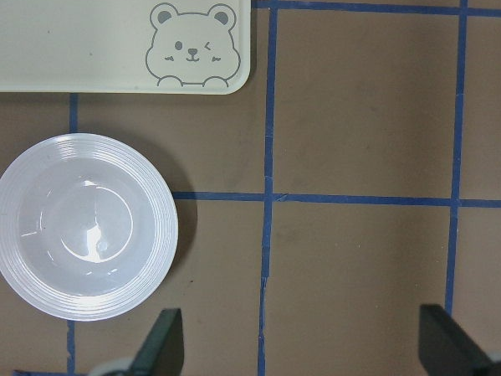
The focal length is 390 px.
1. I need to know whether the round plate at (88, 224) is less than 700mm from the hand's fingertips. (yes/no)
Yes
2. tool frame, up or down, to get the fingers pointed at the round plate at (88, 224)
Down
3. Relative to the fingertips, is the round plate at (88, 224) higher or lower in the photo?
Higher
